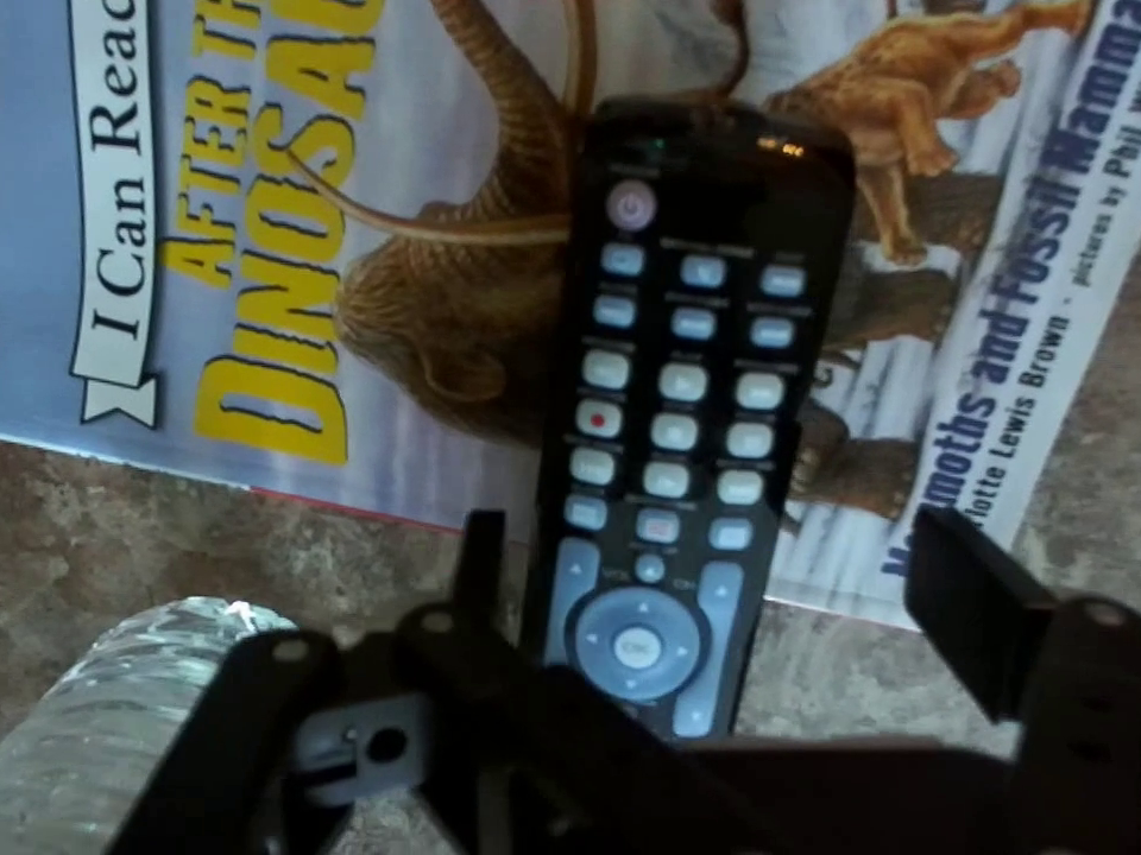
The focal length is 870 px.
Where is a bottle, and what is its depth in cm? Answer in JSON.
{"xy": [52, 787], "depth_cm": 14.5}
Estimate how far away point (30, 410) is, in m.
0.194
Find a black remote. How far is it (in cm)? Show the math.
Pixel: (713, 185)
Opposite edges: (552, 387), (796, 444)
Span in the image = sqrt((796 - 552)**2 + (444 - 387)**2) = 251 px
Actual span ~ 4.8 cm
Distance from the camera = focal length * actual span / span in the image = 870 * 4.8 / 251 = 16.6 cm
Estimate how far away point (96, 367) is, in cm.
19.1
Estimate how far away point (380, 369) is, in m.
0.189
